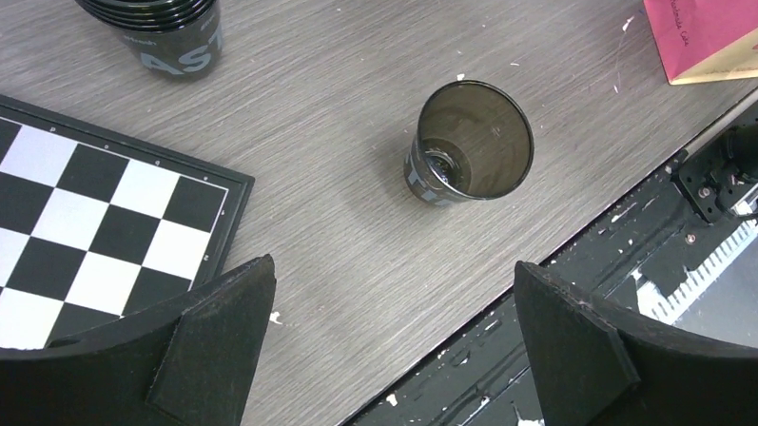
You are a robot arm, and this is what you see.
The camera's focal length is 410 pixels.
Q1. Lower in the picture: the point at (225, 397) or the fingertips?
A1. the point at (225, 397)

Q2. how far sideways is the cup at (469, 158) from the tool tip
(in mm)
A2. right: 63

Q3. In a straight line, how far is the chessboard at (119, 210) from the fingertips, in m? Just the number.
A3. 0.242

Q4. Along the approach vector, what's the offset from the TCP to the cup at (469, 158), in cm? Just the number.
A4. 18.9

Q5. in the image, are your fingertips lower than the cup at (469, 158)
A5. yes

